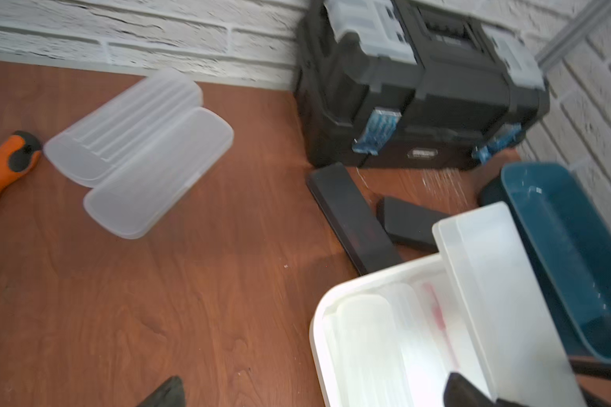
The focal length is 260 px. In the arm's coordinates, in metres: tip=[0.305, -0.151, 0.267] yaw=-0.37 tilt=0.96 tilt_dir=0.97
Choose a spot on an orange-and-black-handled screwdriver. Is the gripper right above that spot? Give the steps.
Orange-and-black-handled screwdriver: at (2, 165)
Where the gripper would land: (249, 375)
Offset right in the image ≈ -0.293 m
Offset up in the image ≈ 0.199 m
Image right, in the arm's axes = (cos(yaw), sin(yaw)) = (cos(-0.37), sin(-0.37)) = (0.932, -0.362)
Image up, in the arm's axes = (-sin(yaw), cos(yaw)) = (0.362, 0.932)
Move = offset right × image right + offset up × image up = -0.293 × (0.932, -0.362) + 0.199 × (0.362, 0.932) = (-0.201, 0.292) m
Goal = tip + move = (0.305, -0.151) + (-0.201, 0.292) = (0.104, 0.141) m
Distance to move = √((-0.201)² + 0.292²) = 0.354 m
Lined up (within 0.02 m)? 0.354 ≥ 0.02, so no
